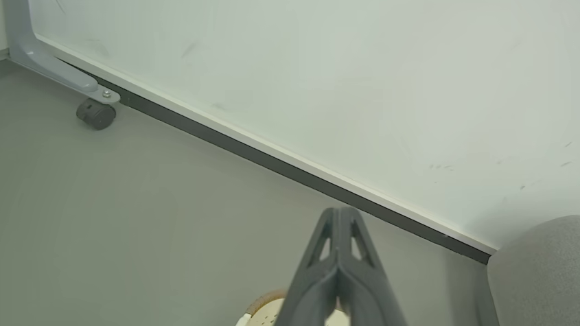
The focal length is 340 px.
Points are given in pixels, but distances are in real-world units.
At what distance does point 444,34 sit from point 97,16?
0.644 metres

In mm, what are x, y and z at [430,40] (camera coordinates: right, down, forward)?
(247, -217, 579)

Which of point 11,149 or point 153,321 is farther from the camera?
point 11,149

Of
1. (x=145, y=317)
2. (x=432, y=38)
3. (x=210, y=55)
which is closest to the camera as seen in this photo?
(x=145, y=317)

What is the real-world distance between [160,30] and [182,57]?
0.058m

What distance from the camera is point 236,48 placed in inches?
26.37

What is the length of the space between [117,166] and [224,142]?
220 mm

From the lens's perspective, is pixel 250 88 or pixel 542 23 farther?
pixel 250 88

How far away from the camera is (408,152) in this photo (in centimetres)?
70.2

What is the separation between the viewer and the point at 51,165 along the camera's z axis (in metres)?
0.618

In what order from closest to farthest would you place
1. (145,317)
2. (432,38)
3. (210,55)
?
(145,317) → (432,38) → (210,55)

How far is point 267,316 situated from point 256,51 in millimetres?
475

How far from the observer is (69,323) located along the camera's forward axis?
451 mm

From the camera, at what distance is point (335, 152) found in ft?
2.440

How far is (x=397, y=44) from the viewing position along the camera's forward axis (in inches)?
23.47

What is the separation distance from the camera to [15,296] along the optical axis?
45.4 cm

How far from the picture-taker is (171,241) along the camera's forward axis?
59.1 cm

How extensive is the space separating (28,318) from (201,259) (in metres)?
0.240

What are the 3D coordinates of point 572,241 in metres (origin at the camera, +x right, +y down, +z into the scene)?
(0.506, 0.137, 0.508)

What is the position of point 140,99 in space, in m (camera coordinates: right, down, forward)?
(-0.313, -0.132, 0.767)

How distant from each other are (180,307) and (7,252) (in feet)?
0.815

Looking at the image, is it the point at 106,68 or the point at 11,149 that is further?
the point at 106,68

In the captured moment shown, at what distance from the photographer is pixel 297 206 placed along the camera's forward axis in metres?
0.757
